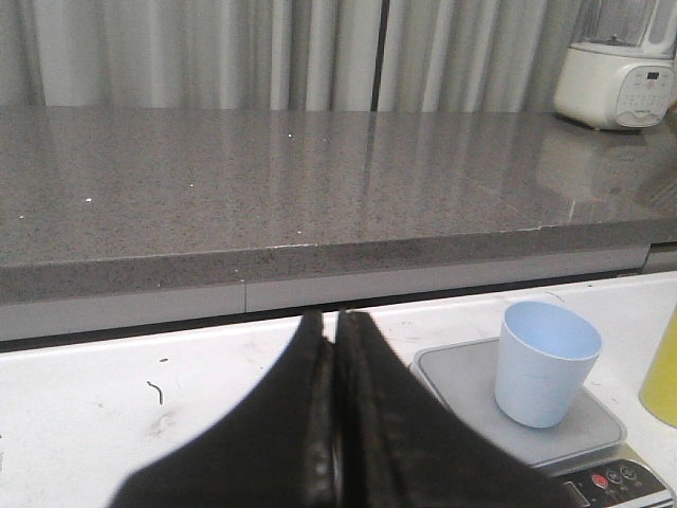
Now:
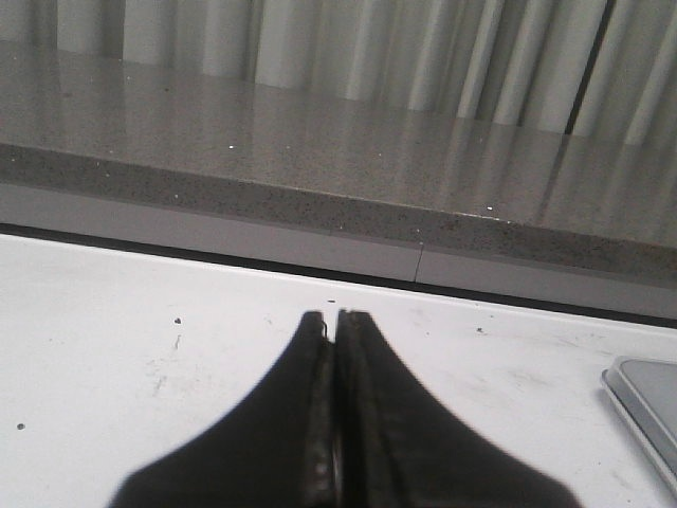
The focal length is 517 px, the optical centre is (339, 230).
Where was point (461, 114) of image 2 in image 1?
[274, 107]
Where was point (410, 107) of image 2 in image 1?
[223, 106]
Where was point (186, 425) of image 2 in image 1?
out of view
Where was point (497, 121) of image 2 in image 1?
[309, 108]
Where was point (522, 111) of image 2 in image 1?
[330, 94]
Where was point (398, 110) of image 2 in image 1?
[210, 114]
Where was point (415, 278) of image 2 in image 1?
[245, 309]
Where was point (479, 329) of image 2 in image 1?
hidden
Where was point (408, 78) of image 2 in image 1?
[214, 78]
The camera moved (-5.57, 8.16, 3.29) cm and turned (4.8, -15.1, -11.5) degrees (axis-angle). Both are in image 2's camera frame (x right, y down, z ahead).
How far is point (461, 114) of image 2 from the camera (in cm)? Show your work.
In image 1: (274, 107)
Lens distortion: small
Corrected for the turn = (274, 107) rotated by (-4.8, 15.1, 11.5) degrees = (432, 154)
Parallax in y = 154 - 114 = 40 px
Pixels from centre = 154 - 230 = -76 px
Depth = (focal length * move down - pixels from centre * move ahead) / parallax = (517 * 8.16 - (-76) * 3.29) / 40 = (4218.72 - (-250.04)) / 40 = 4468.76 / 40 = 111.7 cm
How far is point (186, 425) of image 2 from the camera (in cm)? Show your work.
In image 1: out of view, so can't triangulate
Estimated depth ~ 33.8 cm
